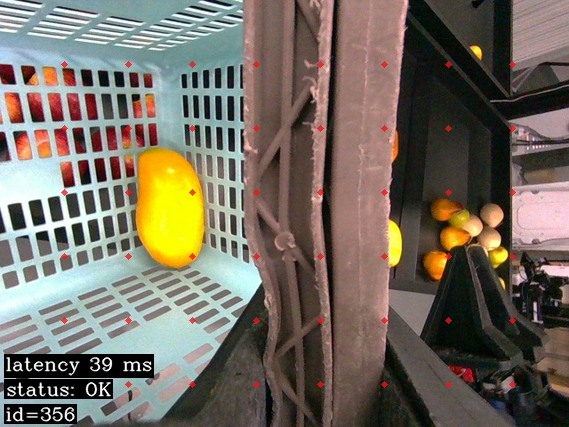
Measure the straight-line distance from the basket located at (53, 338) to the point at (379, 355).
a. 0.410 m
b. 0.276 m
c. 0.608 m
b. 0.276 m
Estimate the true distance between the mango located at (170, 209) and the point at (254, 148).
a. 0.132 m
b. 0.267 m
b. 0.267 m
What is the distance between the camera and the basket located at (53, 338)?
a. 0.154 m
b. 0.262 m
b. 0.262 m
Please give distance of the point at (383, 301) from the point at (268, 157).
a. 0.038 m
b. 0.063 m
a. 0.038 m
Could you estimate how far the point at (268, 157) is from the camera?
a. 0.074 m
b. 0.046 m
a. 0.074 m
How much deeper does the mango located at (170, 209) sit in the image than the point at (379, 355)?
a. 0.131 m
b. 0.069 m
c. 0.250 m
c. 0.250 m
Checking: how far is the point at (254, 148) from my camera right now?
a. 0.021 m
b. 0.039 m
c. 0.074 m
c. 0.074 m
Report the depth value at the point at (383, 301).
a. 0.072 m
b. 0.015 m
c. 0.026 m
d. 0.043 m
a. 0.072 m
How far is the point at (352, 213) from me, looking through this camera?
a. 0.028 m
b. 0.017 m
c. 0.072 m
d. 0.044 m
c. 0.072 m
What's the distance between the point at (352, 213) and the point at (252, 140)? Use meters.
0.025 m
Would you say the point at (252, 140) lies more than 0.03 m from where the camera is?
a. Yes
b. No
a. Yes
